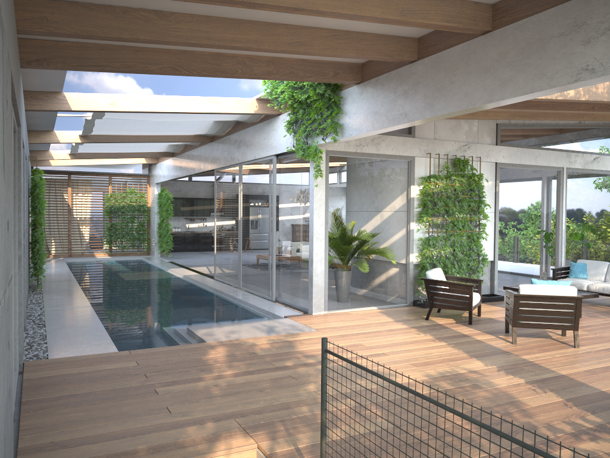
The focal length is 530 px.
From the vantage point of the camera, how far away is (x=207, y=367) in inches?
218

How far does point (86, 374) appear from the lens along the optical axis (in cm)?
525

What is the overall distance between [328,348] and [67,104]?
17.5 ft

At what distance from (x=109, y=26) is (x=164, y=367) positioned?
3.35 meters

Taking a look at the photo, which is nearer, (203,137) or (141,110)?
(141,110)

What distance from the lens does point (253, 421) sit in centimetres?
410

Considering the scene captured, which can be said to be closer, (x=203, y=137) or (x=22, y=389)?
(x=22, y=389)

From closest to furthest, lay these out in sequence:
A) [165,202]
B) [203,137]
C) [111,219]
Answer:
[203,137], [165,202], [111,219]

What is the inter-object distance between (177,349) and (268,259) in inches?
159

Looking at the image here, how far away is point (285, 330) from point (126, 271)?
9426mm

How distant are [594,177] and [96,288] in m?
11.3

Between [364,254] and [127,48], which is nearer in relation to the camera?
[127,48]

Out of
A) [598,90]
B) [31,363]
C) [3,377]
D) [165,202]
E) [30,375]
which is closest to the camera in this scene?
[3,377]

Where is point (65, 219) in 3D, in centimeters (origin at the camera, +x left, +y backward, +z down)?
(888, -1958, -34)

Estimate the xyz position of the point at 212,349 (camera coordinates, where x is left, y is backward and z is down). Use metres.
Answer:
(1.10, -6.25, 1.43)

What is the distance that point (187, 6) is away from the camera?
187 inches

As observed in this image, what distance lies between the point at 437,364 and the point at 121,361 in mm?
3423

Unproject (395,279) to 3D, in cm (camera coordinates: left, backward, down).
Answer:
(-160, -928, 89)

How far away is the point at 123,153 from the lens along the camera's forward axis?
1634 centimetres

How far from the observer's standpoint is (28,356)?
19.4 feet

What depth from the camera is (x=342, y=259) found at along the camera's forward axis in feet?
28.8

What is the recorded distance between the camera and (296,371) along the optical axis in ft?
17.7

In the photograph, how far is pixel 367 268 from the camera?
9.01 meters
